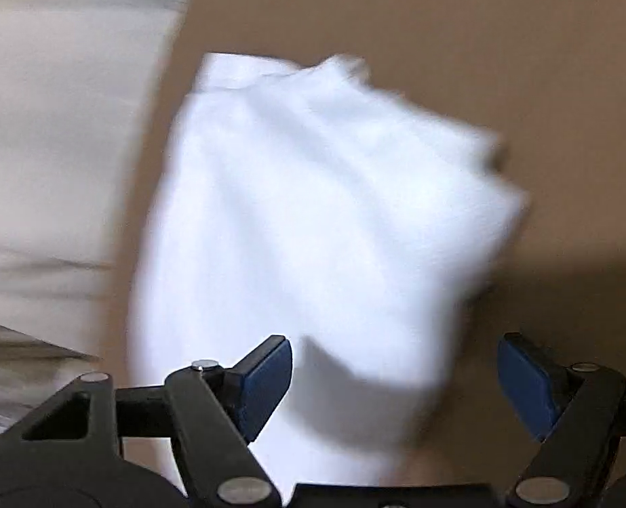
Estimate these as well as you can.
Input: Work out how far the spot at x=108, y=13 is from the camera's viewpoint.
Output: 66.3 centimeters
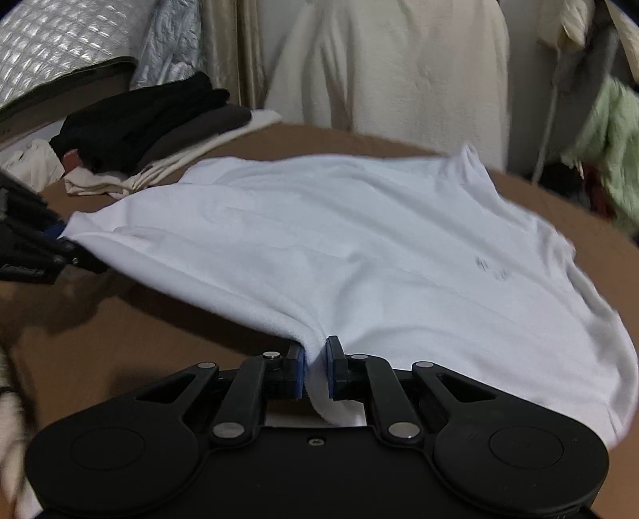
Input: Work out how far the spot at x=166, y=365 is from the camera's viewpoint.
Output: 19.9 centimeters
